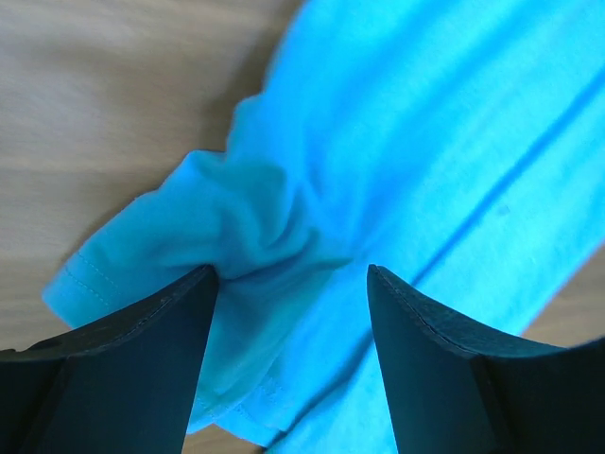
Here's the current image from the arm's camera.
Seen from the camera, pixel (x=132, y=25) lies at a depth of 11 centimeters.
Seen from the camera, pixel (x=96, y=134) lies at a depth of 12 centimeters.
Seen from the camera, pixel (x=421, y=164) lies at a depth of 17 centimeters.
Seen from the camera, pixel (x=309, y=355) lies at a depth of 18 centimeters.
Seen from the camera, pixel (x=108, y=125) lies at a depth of 12 centimeters.
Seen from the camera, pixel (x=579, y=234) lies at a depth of 23 centimeters.
